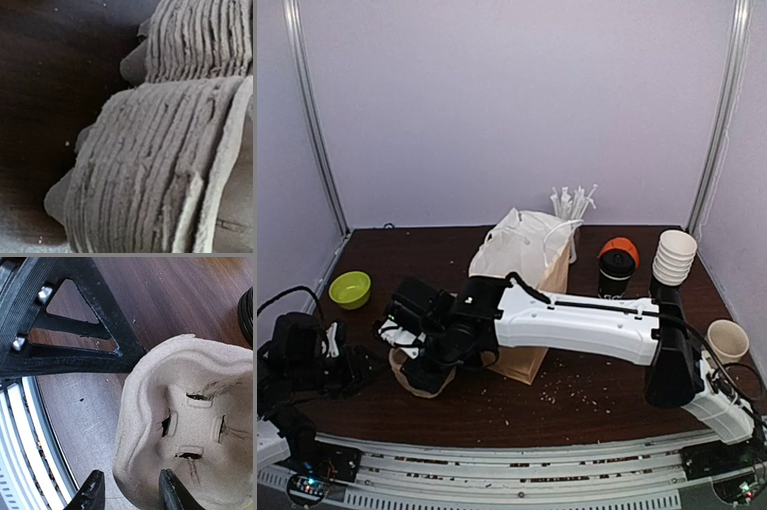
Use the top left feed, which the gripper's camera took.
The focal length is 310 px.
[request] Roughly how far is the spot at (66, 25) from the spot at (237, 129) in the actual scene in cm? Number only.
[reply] 12.9
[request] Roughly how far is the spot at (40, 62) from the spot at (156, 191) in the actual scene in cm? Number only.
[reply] 10.8
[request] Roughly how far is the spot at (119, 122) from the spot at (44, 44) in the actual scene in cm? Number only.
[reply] 8.0
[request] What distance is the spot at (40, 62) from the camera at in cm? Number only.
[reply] 17.2
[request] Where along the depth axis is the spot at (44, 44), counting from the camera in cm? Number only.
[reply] 17.5
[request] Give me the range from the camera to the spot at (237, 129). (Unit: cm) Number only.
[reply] 10.7
